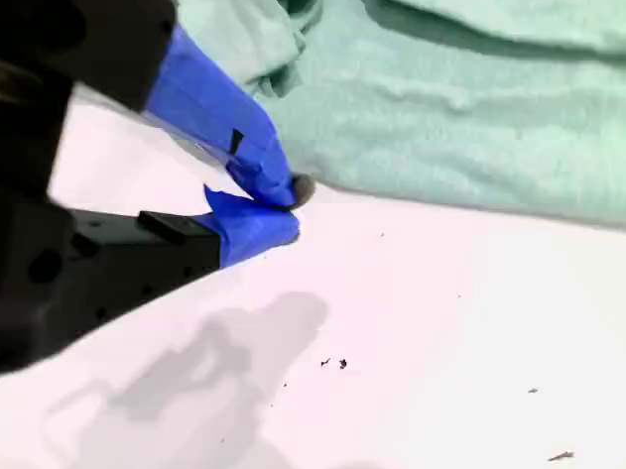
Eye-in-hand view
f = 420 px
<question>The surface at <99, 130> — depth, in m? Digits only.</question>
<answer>0.253</answer>
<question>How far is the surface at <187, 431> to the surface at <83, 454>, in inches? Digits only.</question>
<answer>1.7</answer>
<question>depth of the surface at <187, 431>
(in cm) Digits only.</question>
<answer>17.4</answer>
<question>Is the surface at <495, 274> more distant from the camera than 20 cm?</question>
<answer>nope</answer>
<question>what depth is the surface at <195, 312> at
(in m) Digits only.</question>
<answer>0.194</answer>
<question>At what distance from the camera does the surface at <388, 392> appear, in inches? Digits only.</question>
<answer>6.4</answer>
